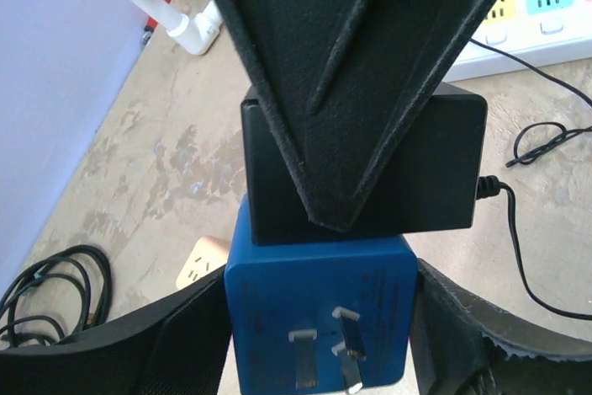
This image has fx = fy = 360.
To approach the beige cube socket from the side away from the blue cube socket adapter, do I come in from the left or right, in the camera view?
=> left
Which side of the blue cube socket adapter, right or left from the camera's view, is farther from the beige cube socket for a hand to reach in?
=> right
